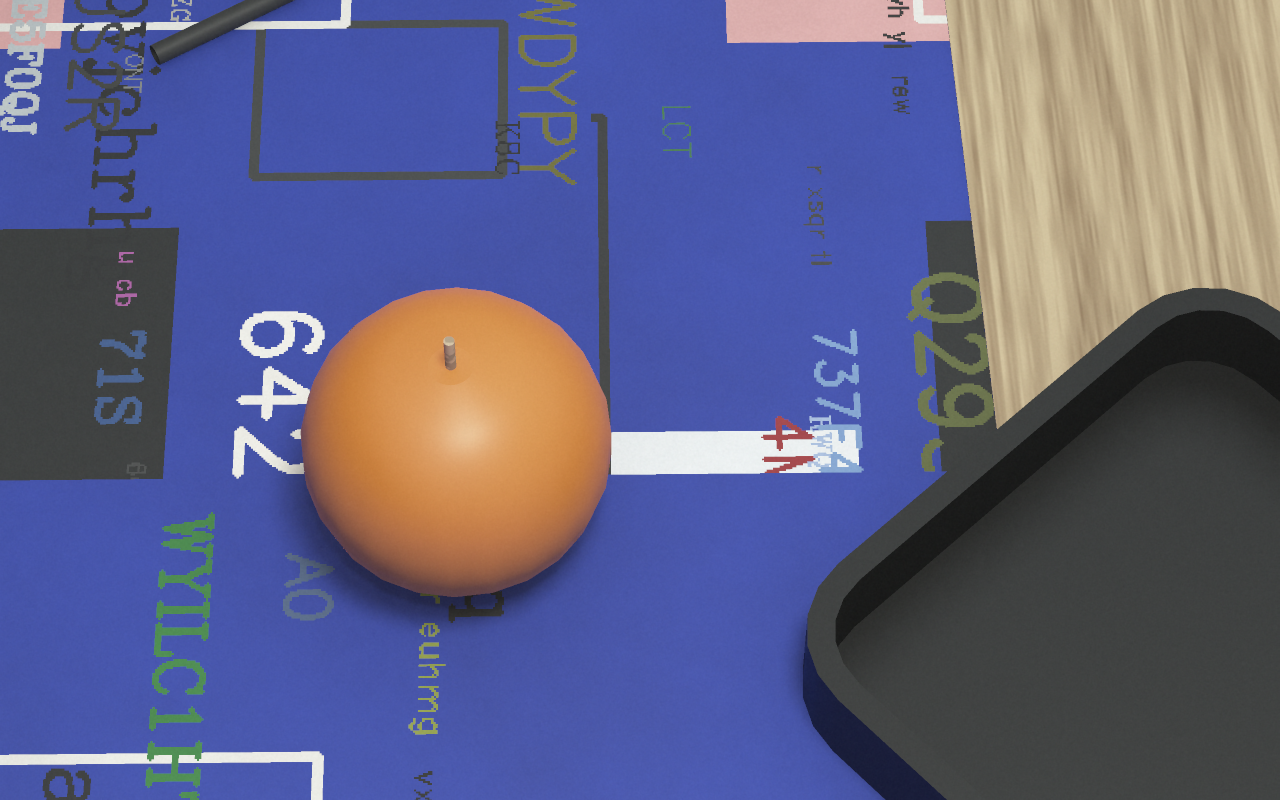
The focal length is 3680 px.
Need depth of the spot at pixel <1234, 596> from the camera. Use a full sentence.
The spot at pixel <1234, 596> has a depth from the camera of 0.864 meters.
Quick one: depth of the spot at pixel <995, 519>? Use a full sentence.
The depth at the spot at pixel <995, 519> is 0.875 meters.
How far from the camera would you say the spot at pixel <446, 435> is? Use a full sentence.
The distance between the lens and the spot at pixel <446, 435> is 0.817 meters.
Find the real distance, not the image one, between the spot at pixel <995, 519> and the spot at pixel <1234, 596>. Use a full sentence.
The spot at pixel <995, 519> and the spot at pixel <1234, 596> are 0.059 meters apart.
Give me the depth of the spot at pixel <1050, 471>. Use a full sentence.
The camera sees the spot at pixel <1050, 471> at a depth of 0.882 meters.
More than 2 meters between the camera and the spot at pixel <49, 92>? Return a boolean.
False
